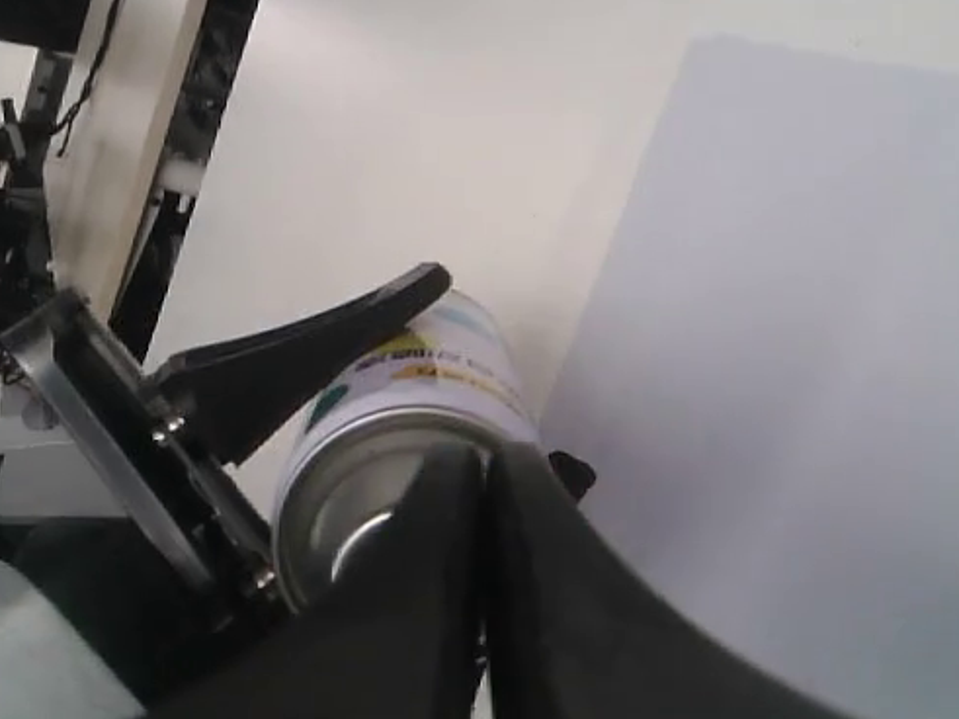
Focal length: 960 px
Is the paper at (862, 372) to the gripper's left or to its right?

right

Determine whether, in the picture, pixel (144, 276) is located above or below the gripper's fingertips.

Pixel (144, 276) appears above the gripper's fingertips in the picture.

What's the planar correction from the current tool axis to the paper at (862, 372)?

Move the gripper 10.1 centimetres right and 3.4 centimetres down.

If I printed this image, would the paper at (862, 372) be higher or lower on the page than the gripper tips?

The paper at (862, 372) is higher in the image.

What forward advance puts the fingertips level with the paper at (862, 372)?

12.4 centimetres more.

